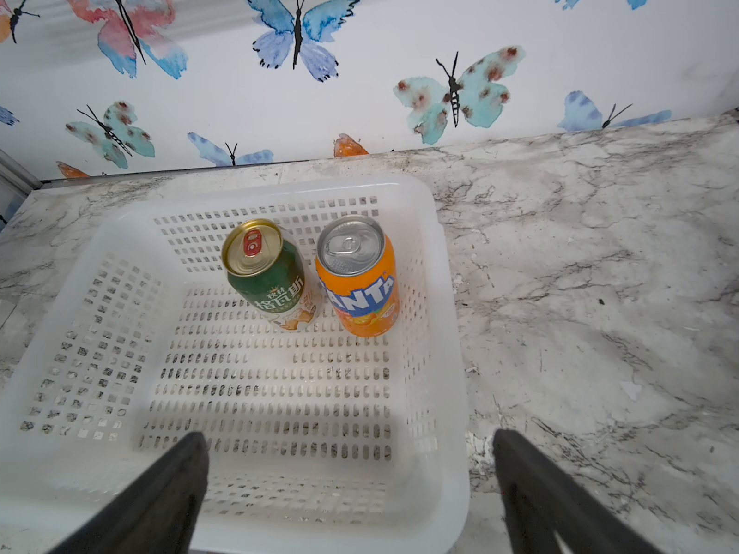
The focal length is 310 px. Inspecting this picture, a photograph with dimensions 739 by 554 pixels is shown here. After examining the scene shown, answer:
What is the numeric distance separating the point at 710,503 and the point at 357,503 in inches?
9.91

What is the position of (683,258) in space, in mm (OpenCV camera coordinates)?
(307, -17, 333)

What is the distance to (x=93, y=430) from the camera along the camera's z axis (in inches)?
10.05

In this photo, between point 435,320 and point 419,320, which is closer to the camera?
point 435,320

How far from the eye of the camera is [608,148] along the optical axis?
0.42 m

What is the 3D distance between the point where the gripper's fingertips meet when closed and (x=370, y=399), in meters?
0.20

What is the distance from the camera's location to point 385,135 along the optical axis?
1.480ft

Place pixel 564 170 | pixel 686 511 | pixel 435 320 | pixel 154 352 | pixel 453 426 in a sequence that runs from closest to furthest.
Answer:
pixel 453 426 → pixel 435 320 → pixel 686 511 → pixel 154 352 → pixel 564 170

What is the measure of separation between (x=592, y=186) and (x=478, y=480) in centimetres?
33.2

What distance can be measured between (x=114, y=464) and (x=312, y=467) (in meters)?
0.18

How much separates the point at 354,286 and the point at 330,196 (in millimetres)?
110

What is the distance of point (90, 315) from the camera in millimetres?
265

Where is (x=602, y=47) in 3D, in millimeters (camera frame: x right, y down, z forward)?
(256, -238, 367)

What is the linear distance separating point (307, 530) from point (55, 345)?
252 millimetres

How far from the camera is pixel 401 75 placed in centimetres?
39.0

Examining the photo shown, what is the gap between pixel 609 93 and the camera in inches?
15.80

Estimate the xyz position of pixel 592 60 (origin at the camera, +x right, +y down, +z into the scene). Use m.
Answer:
(0.252, -0.231, 0.376)

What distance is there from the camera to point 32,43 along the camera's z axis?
37.4 centimetres

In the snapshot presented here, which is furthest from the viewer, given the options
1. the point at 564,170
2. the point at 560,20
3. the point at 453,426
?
the point at 564,170

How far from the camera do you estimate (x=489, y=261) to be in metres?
0.35

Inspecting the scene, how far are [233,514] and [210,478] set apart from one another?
100 millimetres

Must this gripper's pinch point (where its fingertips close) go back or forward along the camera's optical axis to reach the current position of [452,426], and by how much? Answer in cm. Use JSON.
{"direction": "forward", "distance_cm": 8.7}

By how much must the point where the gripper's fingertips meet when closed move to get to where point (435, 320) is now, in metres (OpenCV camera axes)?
(0.052, -0.023, 0.121)

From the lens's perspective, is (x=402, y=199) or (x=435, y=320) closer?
(x=435, y=320)

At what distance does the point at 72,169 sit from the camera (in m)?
0.53

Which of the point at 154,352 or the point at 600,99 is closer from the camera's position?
the point at 154,352

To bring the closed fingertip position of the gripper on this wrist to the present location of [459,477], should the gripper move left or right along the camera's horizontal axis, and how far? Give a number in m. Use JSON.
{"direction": "right", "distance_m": 0.055}
